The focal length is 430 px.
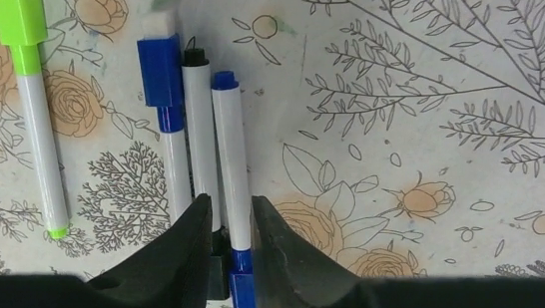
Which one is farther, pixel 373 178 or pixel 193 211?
pixel 373 178

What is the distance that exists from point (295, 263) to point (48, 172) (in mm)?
124

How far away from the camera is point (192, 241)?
99 millimetres

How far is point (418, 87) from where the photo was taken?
0.155m

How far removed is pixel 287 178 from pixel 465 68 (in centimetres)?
7.4

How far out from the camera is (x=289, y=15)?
14.6 centimetres

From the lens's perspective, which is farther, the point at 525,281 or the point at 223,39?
the point at 223,39

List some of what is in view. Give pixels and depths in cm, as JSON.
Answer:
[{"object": "black-tipped pen", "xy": [200, 137], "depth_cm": 15.7}, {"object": "blue-ended pen", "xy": [232, 157], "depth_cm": 16.1}]

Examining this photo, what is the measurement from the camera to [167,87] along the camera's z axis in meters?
0.144

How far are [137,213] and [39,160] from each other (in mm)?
45

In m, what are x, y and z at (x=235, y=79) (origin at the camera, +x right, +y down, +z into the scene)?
(-0.014, -0.026, 0.152)

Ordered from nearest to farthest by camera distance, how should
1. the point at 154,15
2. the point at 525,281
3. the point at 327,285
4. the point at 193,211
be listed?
1. the point at 525,281
2. the point at 327,285
3. the point at 193,211
4. the point at 154,15

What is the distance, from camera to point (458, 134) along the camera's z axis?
162 mm

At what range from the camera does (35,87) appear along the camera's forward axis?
0.493ft

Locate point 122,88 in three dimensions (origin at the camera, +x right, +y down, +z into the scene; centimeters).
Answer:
(-5.7, -2.5, 15.8)

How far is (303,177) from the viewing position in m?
0.171

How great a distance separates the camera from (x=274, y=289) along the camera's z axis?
7.8 cm

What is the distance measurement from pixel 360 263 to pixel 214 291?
0.208 ft
